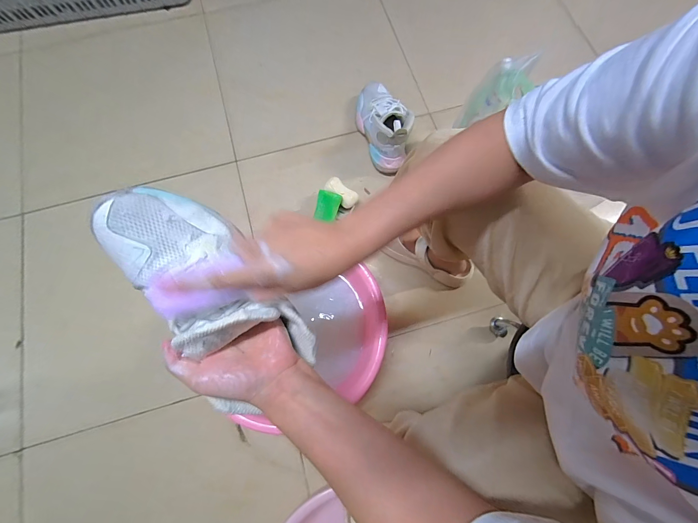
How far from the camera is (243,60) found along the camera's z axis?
1.032 m

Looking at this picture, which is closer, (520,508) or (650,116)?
(650,116)

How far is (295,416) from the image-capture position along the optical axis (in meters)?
0.271

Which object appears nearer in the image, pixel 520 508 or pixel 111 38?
pixel 520 508

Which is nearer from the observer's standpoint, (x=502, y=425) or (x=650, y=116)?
(x=650, y=116)

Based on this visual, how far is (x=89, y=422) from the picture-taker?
0.704 m

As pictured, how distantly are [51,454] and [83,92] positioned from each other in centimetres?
108.4

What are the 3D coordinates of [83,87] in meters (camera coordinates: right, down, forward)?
(-0.896, -0.586, 1.028)

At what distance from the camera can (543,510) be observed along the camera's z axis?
297mm

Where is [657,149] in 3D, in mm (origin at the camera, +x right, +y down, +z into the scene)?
(205, -75, 202)

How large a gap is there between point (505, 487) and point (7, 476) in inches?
40.48

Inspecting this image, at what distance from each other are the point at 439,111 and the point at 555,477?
943 mm

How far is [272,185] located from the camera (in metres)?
0.864

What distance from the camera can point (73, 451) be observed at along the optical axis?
691mm

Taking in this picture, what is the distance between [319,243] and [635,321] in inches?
9.59

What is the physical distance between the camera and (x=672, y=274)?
186 mm

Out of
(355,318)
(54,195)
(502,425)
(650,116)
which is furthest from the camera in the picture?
(54,195)

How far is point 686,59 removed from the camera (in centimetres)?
17.4

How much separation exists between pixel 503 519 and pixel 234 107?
3.659ft

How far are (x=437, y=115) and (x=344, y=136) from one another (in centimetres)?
30.2

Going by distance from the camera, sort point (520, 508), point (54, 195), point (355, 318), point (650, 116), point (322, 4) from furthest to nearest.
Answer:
point (322, 4) → point (54, 195) → point (355, 318) → point (520, 508) → point (650, 116)

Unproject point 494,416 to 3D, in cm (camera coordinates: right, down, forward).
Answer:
(19.3, 20.5, 40.3)

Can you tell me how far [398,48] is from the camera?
107.2 cm
